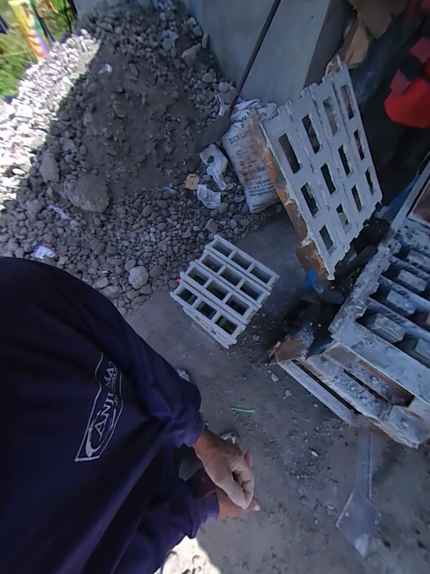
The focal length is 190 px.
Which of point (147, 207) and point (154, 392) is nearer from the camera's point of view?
point (154, 392)

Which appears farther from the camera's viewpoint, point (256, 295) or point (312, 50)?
point (312, 50)

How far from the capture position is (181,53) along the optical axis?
1.66 m

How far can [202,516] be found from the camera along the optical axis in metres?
0.36

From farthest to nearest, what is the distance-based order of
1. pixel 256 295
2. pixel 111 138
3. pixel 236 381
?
pixel 111 138, pixel 236 381, pixel 256 295

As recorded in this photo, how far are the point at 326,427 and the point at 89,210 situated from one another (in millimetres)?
2144

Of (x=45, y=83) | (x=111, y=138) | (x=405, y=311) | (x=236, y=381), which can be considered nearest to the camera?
(x=405, y=311)

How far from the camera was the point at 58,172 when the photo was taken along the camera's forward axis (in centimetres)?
138.8

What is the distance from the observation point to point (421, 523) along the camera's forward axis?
98.6cm

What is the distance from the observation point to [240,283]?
0.92 meters

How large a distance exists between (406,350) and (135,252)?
1.62 meters

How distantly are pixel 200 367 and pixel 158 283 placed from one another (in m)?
0.73

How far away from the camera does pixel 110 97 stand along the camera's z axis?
140.9 centimetres

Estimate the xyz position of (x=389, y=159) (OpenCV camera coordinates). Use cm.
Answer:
(130.2, -95.5, 145.4)

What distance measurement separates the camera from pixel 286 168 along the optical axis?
16.32 inches

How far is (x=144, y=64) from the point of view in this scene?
1.51 m

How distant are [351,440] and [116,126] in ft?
8.24

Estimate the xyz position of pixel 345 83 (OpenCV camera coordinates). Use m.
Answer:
(0.358, -0.558, 0.535)

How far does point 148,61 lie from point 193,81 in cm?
38.2

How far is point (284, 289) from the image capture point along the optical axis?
159.9cm

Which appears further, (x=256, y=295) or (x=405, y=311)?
(x=256, y=295)

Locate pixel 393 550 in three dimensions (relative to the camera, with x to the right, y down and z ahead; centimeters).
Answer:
(86.7, 127.8, 94.4)

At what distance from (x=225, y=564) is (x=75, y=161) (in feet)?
8.27
